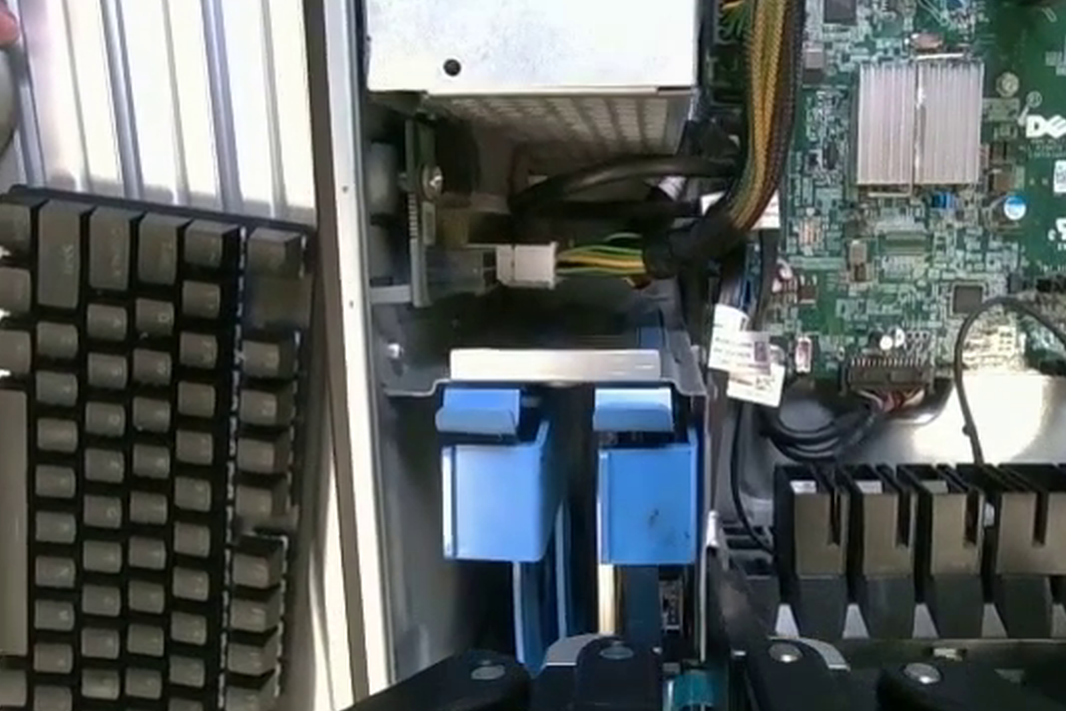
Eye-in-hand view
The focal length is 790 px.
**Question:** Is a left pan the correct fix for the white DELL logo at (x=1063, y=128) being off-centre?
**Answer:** no

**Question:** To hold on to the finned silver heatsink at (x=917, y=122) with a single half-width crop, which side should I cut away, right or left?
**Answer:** left

